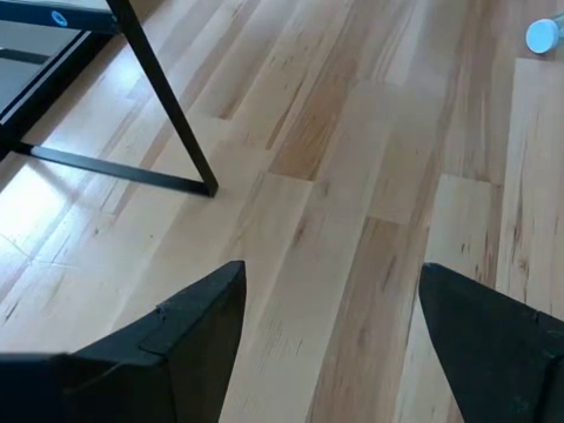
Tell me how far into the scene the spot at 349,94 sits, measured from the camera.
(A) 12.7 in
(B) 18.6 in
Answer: (A)
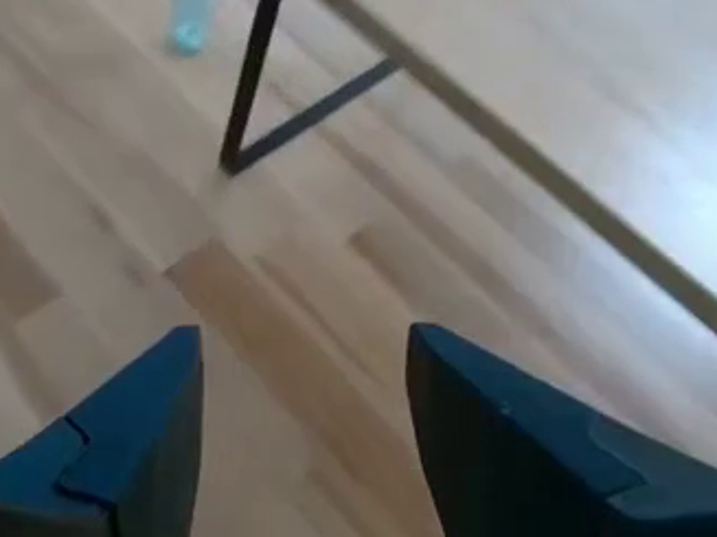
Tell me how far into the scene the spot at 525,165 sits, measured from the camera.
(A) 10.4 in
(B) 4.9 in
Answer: (A)
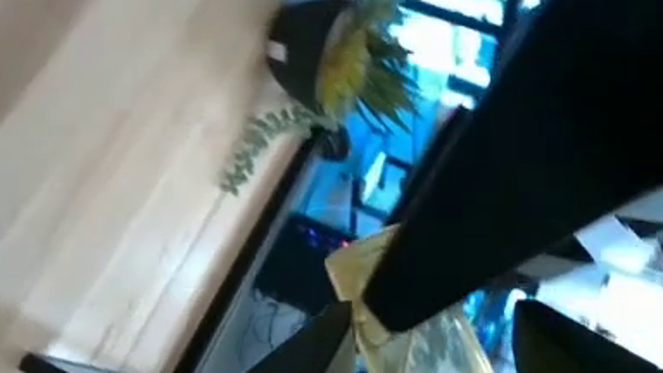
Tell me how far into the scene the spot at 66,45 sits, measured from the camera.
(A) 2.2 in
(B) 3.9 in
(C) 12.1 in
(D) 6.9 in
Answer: (C)
